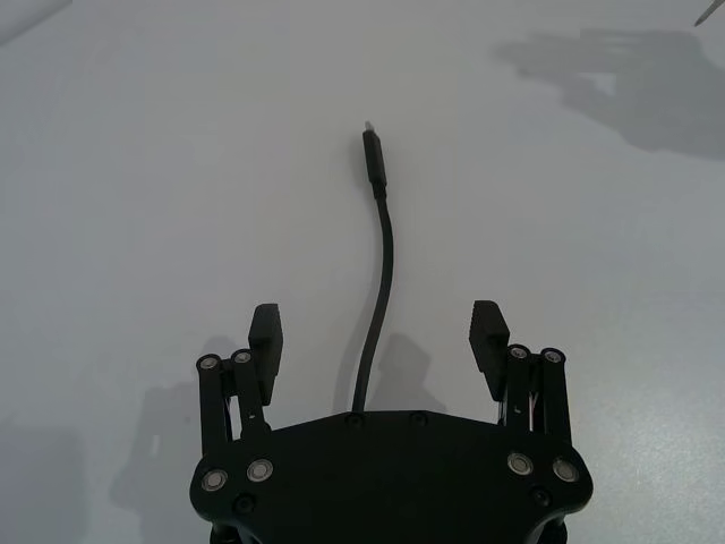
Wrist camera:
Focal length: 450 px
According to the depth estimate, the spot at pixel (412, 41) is 28.4 cm from the camera.
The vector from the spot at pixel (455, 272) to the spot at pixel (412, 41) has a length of 16.2 cm.
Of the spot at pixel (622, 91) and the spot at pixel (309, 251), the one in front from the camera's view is the spot at pixel (309, 251).
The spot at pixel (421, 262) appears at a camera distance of 22.1 cm.
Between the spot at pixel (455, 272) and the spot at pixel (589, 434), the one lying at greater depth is the spot at pixel (455, 272).
